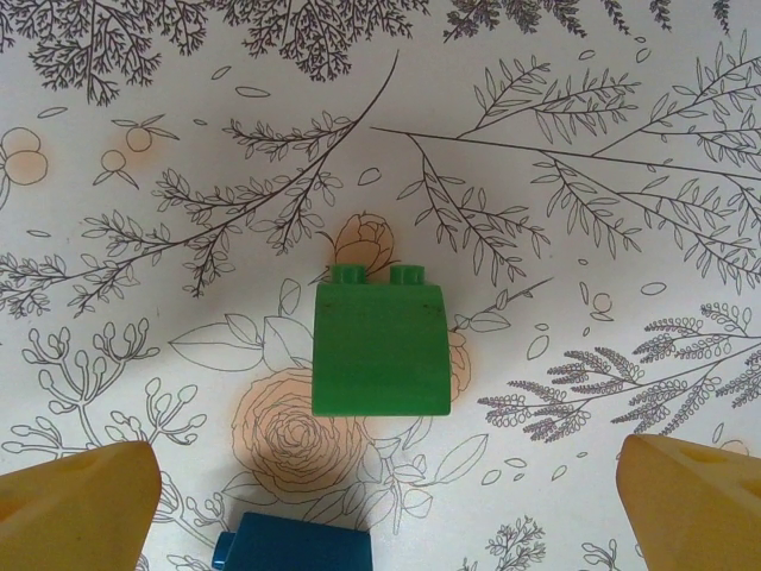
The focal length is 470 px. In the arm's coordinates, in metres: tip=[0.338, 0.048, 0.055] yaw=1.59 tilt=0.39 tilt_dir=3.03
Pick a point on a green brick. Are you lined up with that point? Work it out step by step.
Green brick: pixel (381, 350)
Spot straight below the gripper: (379, 399)
Error right in the image ≈ -0.001 m
Error up in the image ≈ 0.020 m
Image right, in the arm's axes = (cos(yaw), sin(yaw)) = (cos(1.59), sin(1.59)) = (-0.019, 1.000)
Image up, in the arm's axes = (-sin(yaw), cos(yaw)) = (-1.000, -0.019)
Move = error right * image right + error up * image up = -0.001 * (-0.019, 1.000) + 0.020 * (-1.000, -0.019) = (-0.020, -0.001) m
New position = tip + move = (0.338, 0.048) + (-0.020, -0.001) = (0.318, 0.047) m
Length of the move = sqrt((-0.020)^2 + (-0.001)^2) = 0.02002 m
Lined up (within 0.02 m)? 0.02002 >= 0.02, so no
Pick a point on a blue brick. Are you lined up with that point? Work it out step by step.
Blue brick: pixel (299, 551)
Spot straight below the gripper: (379, 399)
Error right in the image ≈ -0.023 m
Error up in the image ≈ -0.038 m
Image right, in the arm's axes = (cos(yaw), sin(yaw)) = (cos(1.59), sin(1.59)) = (-0.019, 1.000)
Image up, in the arm's axes = (-sin(yaw), cos(yaw)) = (-1.000, -0.019)
Move = error right * image right + error up * image up = -0.023 * (-0.019, 1.000) + (-0.038) * (-1.000, -0.019) = (0.038, -0.022) m
New position = tip + move = (0.338, 0.048) + (0.038, -0.022) = (0.376, 0.026) m
Length of the move = sqrt(0.038^2 + (-0.022)^2) = 0.044 m
Lined up (within 0.02 m)? 0.044 >= 0.02, so no
